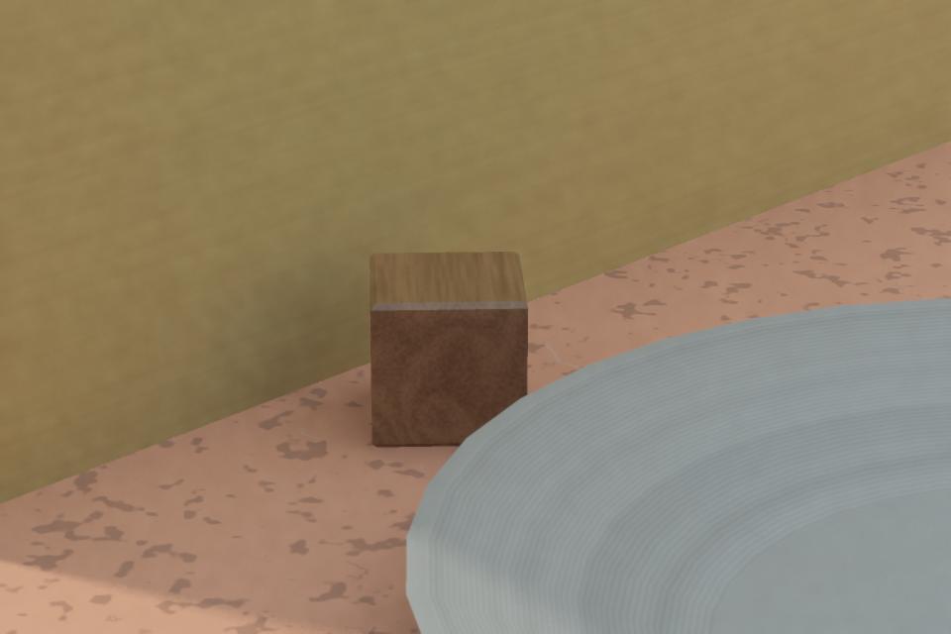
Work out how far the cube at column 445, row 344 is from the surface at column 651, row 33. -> Somewhere around 12.1 centimetres.
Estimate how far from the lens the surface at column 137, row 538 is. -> Roughly 47.9 centimetres.
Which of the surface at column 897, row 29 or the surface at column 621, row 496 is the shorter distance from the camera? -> The nearer one is the surface at column 621, row 496.
